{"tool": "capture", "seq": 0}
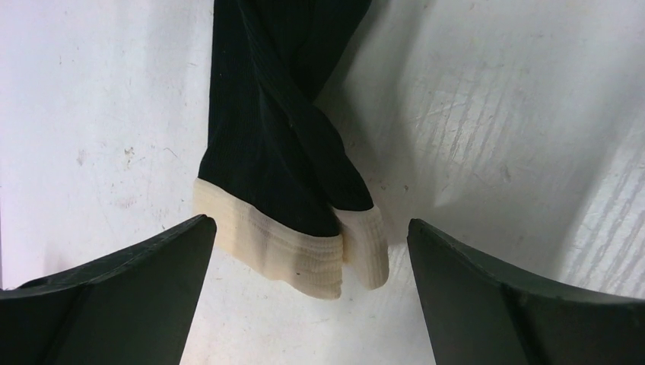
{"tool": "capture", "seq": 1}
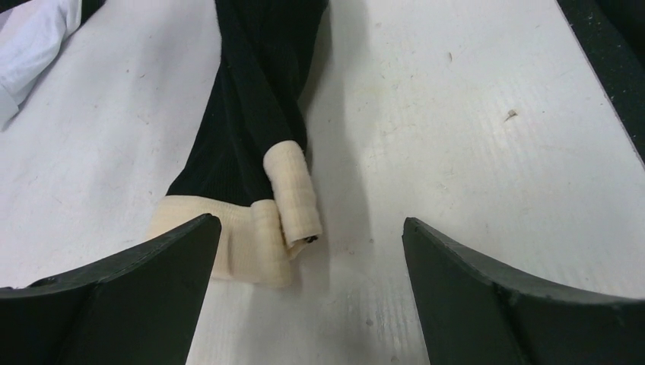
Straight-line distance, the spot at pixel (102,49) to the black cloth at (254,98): 320 mm.
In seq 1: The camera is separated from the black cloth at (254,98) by 153 mm.
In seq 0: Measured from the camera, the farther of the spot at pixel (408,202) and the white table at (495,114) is the spot at pixel (408,202).
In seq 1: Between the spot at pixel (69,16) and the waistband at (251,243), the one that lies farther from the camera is the spot at pixel (69,16).
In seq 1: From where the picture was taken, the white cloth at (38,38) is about 400 mm away.
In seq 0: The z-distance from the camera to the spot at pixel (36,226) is 433 mm.
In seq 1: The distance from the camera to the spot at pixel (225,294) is 177 mm.
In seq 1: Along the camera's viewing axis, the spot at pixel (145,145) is 260 mm out.
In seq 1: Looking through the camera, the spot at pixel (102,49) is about 363 mm away.
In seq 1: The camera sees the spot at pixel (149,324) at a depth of 91 mm.
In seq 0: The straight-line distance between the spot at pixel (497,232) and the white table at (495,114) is 48 mm.
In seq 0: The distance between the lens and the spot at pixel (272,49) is 126 mm.
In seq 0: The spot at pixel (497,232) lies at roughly 135 mm from the camera.
